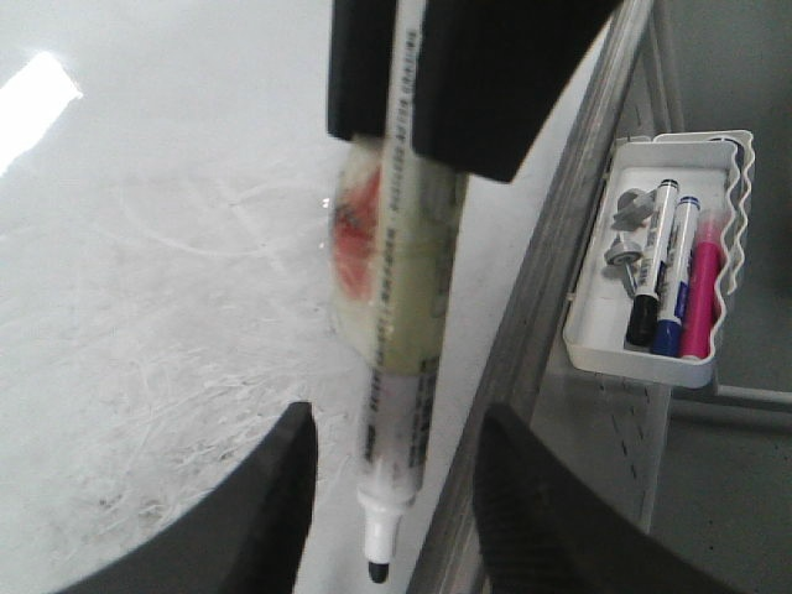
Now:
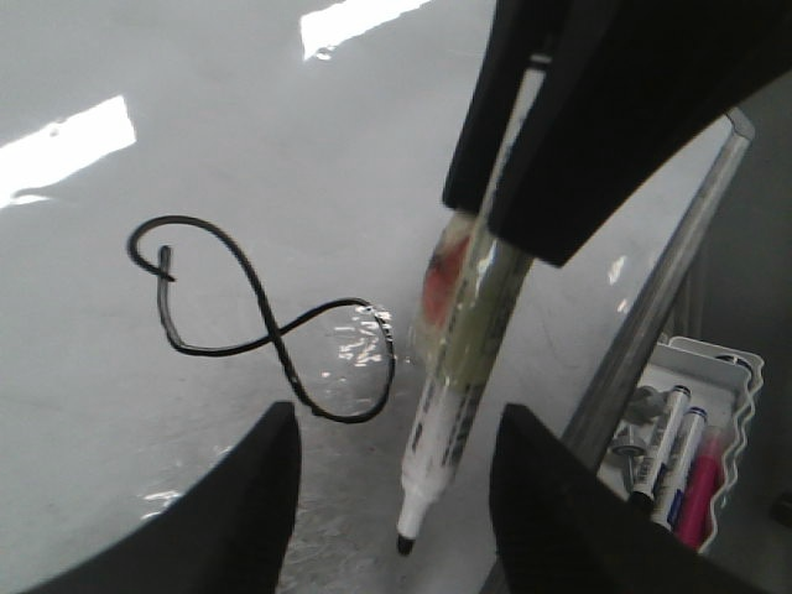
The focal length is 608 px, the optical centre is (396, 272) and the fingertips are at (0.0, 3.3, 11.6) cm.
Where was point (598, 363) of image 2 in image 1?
[556, 163]
